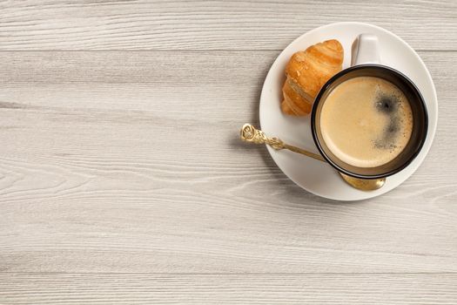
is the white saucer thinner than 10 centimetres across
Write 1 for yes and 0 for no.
0
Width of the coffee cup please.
Best guess: 9.1 centimetres.
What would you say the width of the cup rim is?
Close to 8.8 centimetres.
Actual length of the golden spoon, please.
around 12.6 centimetres
